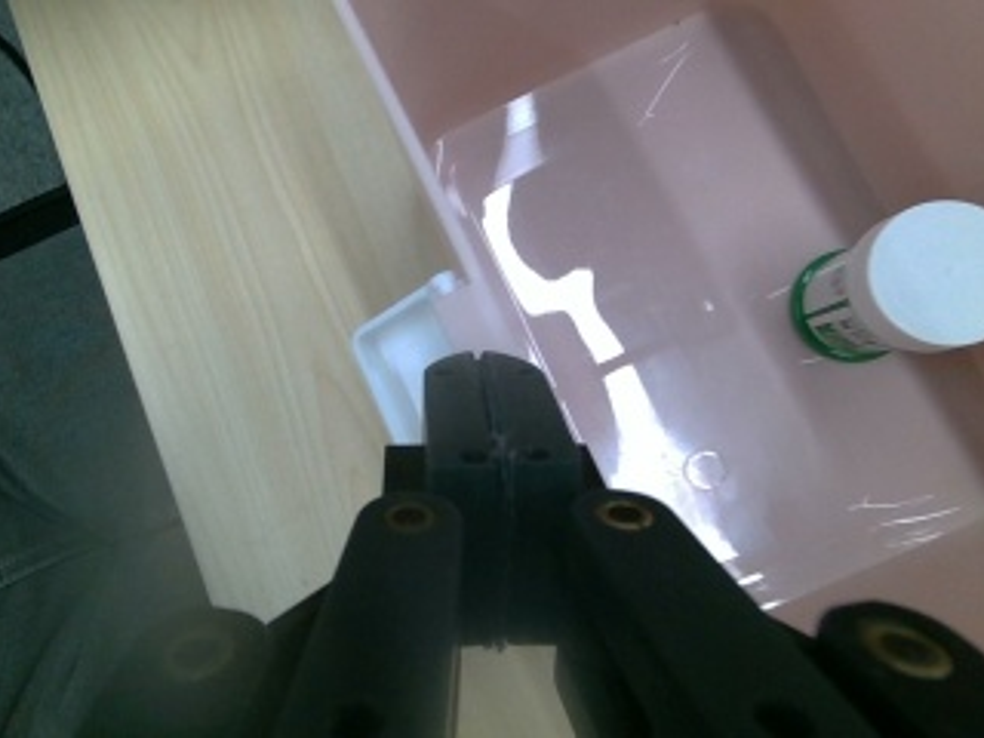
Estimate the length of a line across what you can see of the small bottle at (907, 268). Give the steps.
Actual size ≈ 3.8 cm
Opposite edges: (897, 215), (924, 351)
Size in the image = √((924 − 897)² + (351 − 215)²) = 139 px
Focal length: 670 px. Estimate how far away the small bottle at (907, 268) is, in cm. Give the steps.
Depth = focal length × actual size / size in the image = 670 × 3.8 / 139 = 18.3 cm
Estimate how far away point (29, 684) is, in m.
0.329
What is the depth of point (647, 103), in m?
0.248
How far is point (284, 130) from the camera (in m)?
0.268
